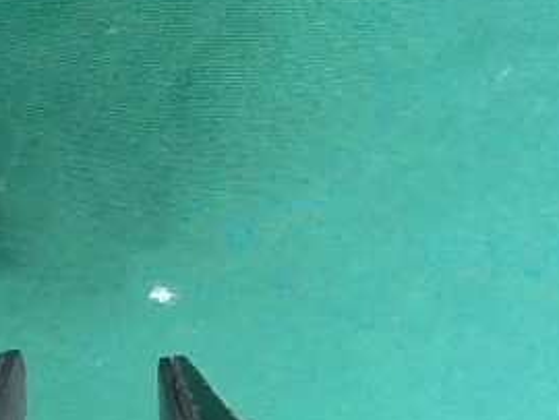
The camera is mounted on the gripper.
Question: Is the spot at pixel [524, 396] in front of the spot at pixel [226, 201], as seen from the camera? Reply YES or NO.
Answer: NO

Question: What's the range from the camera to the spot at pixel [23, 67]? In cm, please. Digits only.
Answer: 13.0

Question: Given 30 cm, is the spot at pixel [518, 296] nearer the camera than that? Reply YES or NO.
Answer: YES

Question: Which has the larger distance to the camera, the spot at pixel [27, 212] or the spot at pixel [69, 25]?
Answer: spot at pixel [27, 212]

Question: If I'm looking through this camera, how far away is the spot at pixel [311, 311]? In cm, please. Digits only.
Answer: 20.3

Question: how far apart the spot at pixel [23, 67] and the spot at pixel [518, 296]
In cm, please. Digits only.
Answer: 15.1

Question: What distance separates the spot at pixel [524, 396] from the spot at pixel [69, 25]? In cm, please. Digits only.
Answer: 19.8

